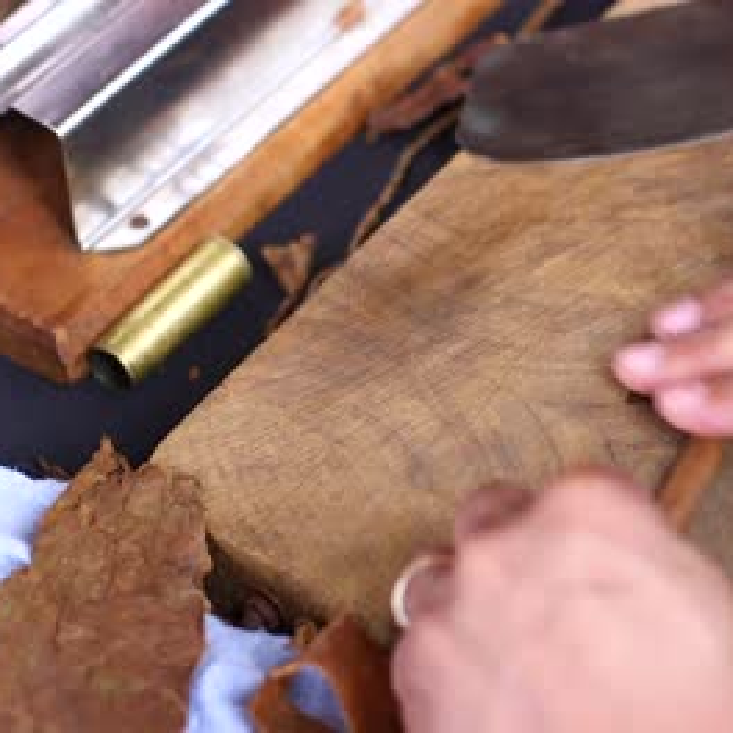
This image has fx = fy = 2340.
> how far is it point (x=701, y=612) to the brass cylinder at (x=170, y=315)
1. 0.106 m
2. 0.048 m
3. 0.507 m
4. 0.231 m
4.
> whether point (x=490, y=87) is farther from the viewer than point (x=701, y=612)
1. Yes
2. No
1.
> Distance of the brass cylinder at (x=170, y=315) from camera < 1 m?
1. No
2. Yes
2.
> What's the distance from my viewpoint to point (x=609, y=540)?
1. 0.091 m
2. 0.481 m
3. 0.276 m
4. 0.159 m
2.
> how far is point (x=490, y=87) from point (x=584, y=140) in real life
1. 0.082 m
2. 0.040 m
3. 0.020 m
2.
> Depth of point (x=584, y=140) from the viewer?
1. 1.022 m
2. 0.631 m
3. 1.656 m
4. 0.390 m
2.
